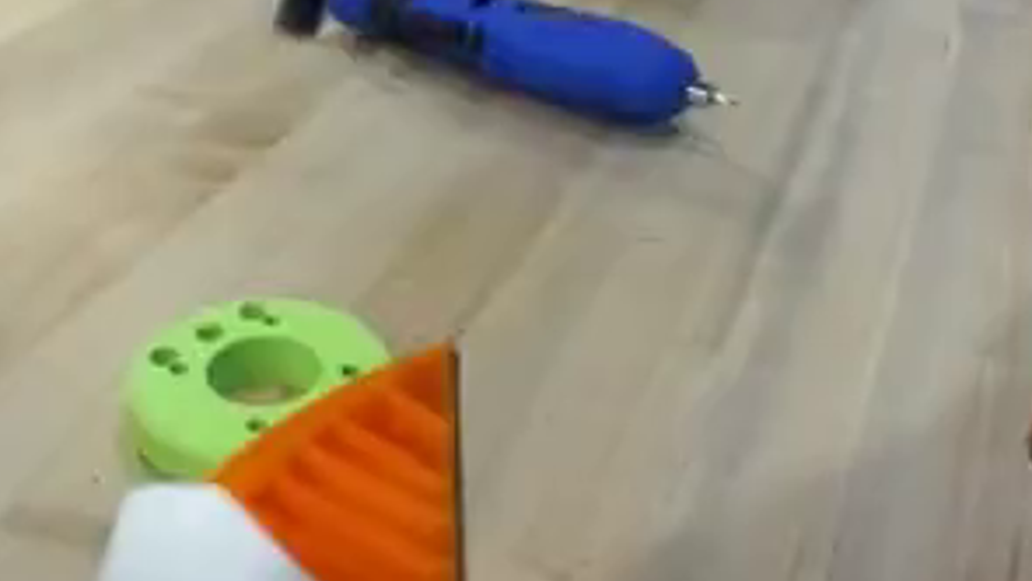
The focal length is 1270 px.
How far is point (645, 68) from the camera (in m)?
0.59
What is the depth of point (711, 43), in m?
0.71
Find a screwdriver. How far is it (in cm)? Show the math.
Location: (575, 57)
Opposite edges: (515, 90), (544, 3)
Size in pixels = sqrt((544 - 515)^2 + (90 - 3)^2) = 92 px
Actual size: about 4.4 cm
Depth = focal length * actual size / size in pixels = 1270 * 4.4 / 92 = 60.7 cm
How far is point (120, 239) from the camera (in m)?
0.52
